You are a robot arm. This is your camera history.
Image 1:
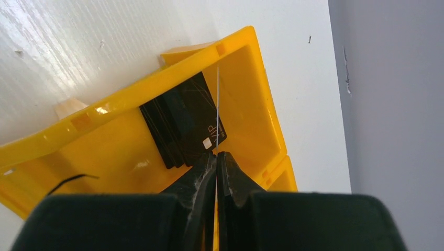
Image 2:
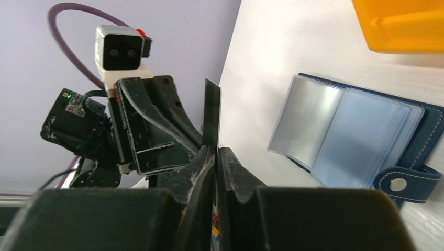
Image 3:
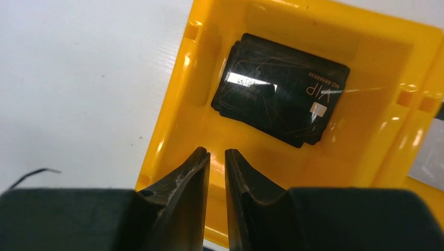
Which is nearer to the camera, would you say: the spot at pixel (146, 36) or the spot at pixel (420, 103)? the spot at pixel (420, 103)
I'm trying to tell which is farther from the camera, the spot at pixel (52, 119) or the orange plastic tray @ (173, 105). the spot at pixel (52, 119)
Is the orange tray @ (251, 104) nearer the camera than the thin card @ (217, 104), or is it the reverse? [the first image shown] the orange tray
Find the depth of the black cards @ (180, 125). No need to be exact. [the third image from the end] 212 mm
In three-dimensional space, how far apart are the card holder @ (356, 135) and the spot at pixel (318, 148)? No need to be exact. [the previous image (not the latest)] 54 mm
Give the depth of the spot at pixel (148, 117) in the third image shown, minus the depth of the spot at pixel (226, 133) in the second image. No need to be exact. -306 mm
